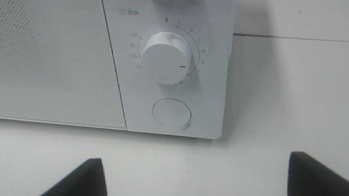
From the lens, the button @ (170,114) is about 11 in away.
